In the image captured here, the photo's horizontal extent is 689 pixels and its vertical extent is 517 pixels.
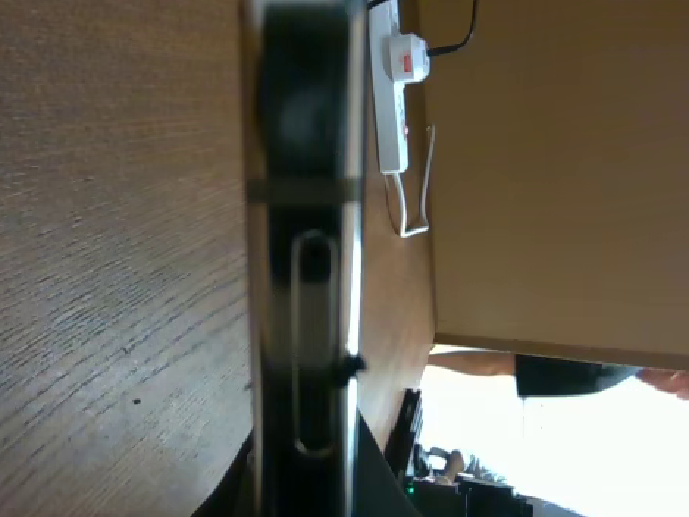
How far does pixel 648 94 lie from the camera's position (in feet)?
2.498

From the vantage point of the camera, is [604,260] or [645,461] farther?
[645,461]

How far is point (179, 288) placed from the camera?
0.713 ft

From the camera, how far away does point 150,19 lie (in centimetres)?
20.0

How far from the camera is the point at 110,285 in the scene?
0.179m

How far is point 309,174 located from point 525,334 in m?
0.968

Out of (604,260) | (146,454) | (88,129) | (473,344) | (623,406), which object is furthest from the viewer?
(623,406)

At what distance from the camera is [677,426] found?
2591mm

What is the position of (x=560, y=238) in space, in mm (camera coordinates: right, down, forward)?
(383, -35, 866)

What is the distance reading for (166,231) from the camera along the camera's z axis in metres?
0.210

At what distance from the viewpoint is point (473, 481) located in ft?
1.769

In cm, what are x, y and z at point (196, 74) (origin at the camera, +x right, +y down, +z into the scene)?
(-7.4, -9.1, 23.2)

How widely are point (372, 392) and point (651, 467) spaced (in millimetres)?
2866

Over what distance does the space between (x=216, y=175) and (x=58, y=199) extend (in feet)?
0.323

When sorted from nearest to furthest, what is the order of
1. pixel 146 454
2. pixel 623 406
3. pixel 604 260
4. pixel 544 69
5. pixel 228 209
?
1. pixel 146 454
2. pixel 228 209
3. pixel 544 69
4. pixel 604 260
5. pixel 623 406

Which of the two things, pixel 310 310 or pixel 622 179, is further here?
pixel 622 179

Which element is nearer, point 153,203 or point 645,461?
point 153,203

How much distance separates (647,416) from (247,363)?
299.7 centimetres

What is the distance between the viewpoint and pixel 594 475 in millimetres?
2766

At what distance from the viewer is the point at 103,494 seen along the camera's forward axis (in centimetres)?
17.3

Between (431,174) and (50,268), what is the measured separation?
0.822 m

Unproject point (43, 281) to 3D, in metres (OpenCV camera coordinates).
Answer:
(-0.099, 0.007, 0.151)

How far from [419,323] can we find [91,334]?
0.706 m
